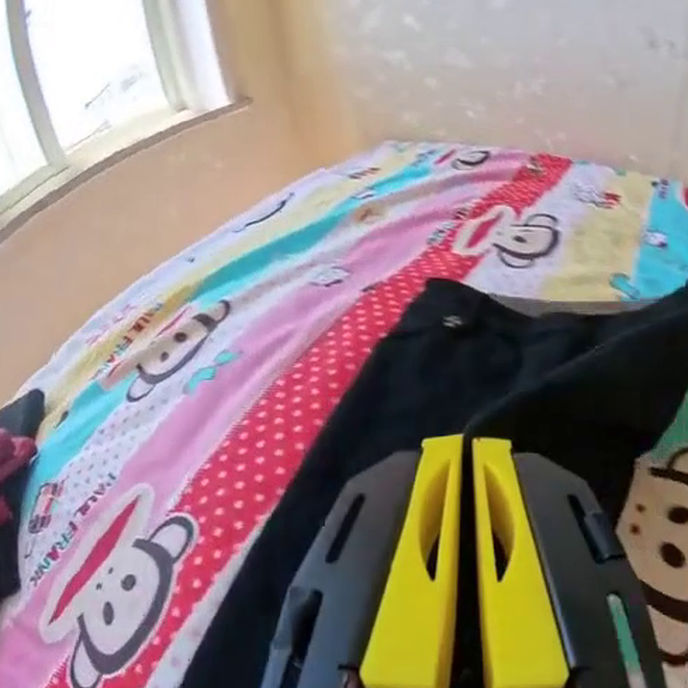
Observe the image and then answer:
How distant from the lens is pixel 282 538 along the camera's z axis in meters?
0.260

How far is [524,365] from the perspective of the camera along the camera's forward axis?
32.0 cm

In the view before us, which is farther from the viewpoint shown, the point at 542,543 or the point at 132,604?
the point at 132,604

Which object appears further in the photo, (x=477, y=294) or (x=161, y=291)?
(x=161, y=291)

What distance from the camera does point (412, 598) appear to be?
0.201ft

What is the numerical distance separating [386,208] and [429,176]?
18.8cm

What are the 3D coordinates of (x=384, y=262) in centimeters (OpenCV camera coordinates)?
(5.3, -11.5, 55.4)

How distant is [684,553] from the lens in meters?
0.167

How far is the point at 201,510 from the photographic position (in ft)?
1.030

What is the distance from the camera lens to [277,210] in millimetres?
852

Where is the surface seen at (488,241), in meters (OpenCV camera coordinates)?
(0.201, -0.158, 0.547)

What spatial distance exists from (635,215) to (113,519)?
866 mm

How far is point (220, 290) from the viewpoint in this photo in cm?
61.0

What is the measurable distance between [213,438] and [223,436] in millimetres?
12

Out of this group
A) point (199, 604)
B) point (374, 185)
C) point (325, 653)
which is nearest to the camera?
point (325, 653)

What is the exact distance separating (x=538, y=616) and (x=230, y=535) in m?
0.286

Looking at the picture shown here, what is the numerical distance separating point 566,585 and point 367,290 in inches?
18.08

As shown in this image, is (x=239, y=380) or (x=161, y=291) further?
(x=161, y=291)

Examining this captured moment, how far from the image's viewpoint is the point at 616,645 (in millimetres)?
40

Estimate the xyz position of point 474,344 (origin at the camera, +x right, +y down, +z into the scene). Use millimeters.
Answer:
(119, -3, 351)

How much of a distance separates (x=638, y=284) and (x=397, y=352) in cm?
33.1

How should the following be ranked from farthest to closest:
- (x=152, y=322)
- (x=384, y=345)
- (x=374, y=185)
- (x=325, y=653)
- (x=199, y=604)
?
(x=374, y=185) → (x=152, y=322) → (x=384, y=345) → (x=199, y=604) → (x=325, y=653)

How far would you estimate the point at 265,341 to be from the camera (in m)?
0.473
